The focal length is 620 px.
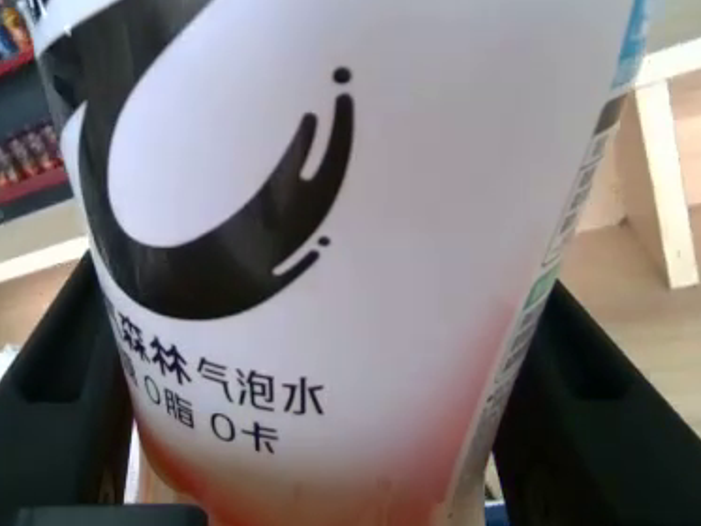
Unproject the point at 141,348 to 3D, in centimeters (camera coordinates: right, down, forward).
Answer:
(-2.5, 1.0, 7.3)

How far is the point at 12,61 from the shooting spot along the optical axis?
6.298 ft

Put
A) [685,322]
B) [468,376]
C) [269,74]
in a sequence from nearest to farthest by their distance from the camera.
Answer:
[269,74] → [468,376] → [685,322]

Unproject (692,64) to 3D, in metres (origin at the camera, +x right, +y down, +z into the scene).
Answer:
(0.210, -0.124, 0.412)

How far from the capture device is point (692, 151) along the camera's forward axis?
517mm

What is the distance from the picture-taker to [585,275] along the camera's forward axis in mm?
543

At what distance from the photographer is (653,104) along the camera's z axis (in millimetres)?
421

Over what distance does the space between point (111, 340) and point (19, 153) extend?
216.1 centimetres

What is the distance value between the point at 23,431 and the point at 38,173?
2.141 metres

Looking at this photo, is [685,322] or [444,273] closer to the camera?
[444,273]

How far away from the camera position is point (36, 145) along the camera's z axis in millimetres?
1912

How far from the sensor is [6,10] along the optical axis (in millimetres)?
1901

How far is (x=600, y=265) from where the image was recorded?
1.784 ft

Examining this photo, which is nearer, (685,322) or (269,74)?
(269,74)

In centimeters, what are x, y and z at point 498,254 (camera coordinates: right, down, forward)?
(1.4, -0.1, 6.4)

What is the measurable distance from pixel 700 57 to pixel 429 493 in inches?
16.42

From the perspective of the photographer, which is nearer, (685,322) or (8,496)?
(8,496)

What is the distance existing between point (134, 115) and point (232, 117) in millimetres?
10

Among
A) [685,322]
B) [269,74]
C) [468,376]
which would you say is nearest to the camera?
[269,74]

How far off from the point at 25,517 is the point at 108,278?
2.7cm

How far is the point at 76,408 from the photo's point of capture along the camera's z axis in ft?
0.243

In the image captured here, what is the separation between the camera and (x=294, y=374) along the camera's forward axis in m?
0.067

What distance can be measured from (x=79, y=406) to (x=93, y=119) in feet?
0.123
